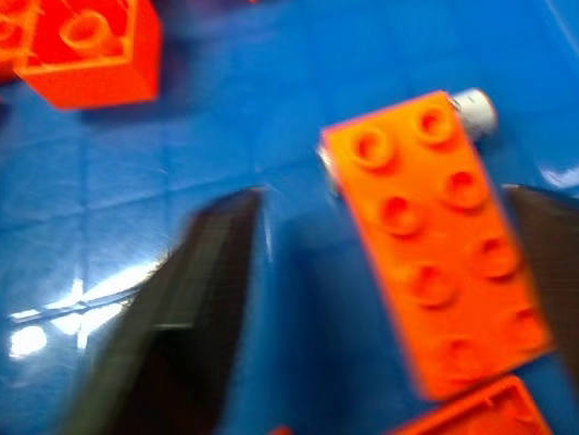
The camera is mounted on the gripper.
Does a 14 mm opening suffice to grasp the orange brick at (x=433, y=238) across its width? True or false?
False

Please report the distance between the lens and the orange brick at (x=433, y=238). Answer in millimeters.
93 mm

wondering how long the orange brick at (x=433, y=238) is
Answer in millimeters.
62 mm

